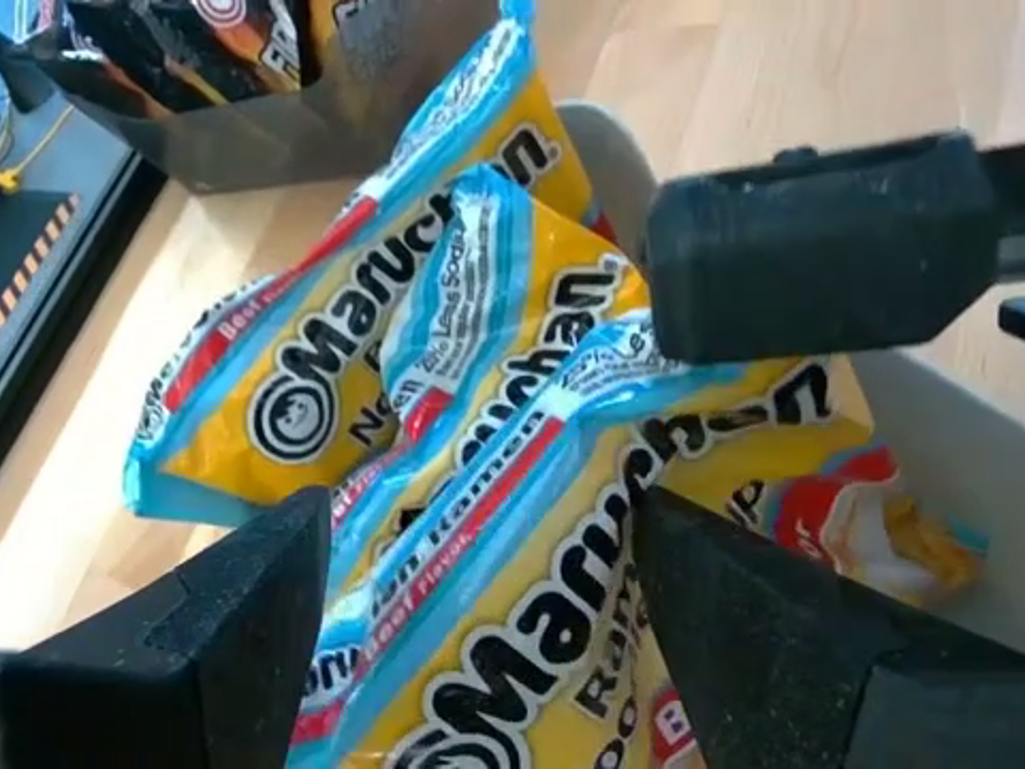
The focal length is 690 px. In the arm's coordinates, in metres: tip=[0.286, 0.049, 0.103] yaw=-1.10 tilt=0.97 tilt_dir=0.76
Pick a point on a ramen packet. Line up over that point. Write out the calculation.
Ramen packet: at (267, 415)
Spot straight below the gripper: (478, 511)
Offset right in the image ≈ -0.049 m
Offset up in the image ≈ 0.033 m
Image right, in the arm's axes = (cos(yaw), sin(yaw)) = (cos(-1.10), sin(-1.10)) = (0.454, -0.891)
Image up, in the arm's axes = (-sin(yaw), cos(yaw)) = (0.891, 0.454)
Move = offset right × image right + offset up × image up = -0.049 × (0.454, -0.891) + 0.033 × (0.891, 0.454) = (0.007, 0.059) m
Goal = tip + move = (0.286, 0.049) + (0.007, 0.059) = (0.293, 0.108) m
Distance to move = √(0.007² + 0.059²) = 0.059 m
Lined up to begin with (within 0.02 m)? 0.059 ≥ 0.02, so no
